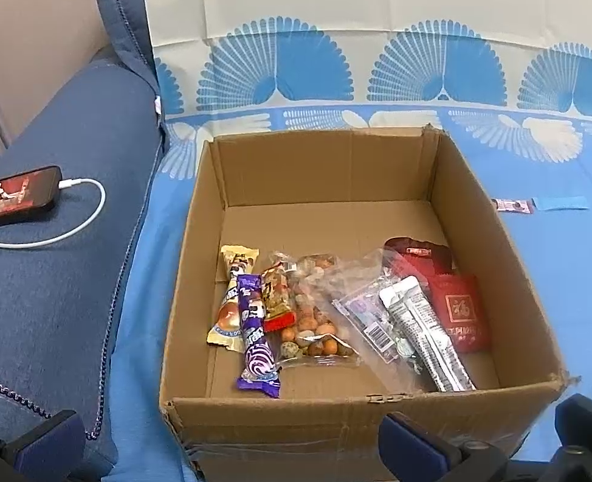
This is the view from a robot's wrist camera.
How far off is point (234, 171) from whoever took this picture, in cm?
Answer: The camera is 54.5 cm from point (234, 171).
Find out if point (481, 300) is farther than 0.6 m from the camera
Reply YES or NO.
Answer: NO
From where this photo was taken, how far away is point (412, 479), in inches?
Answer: Maybe 4.1 in.
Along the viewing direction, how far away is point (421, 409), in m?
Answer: Point (421, 409) sits about 0.269 m away.
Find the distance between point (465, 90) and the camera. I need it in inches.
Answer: It's roughly 30.7 in from the lens.
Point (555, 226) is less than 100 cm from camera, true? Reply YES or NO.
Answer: YES
